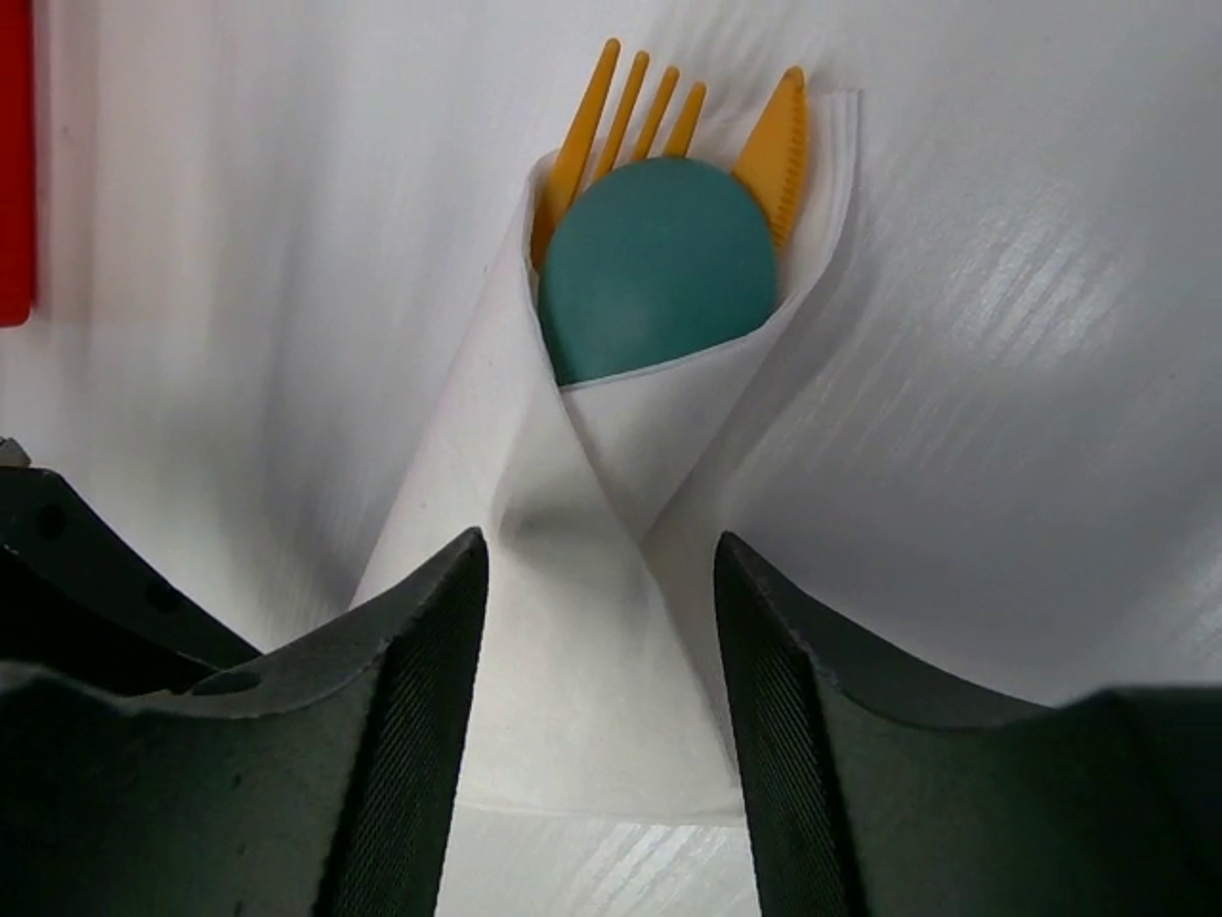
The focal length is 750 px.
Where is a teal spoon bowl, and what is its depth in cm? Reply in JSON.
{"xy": [659, 266], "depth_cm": 11.8}
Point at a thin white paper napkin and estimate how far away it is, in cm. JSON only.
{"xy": [592, 715], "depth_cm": 17.6}
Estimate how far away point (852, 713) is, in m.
0.066
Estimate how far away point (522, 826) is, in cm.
20.6
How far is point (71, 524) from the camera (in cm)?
17.0
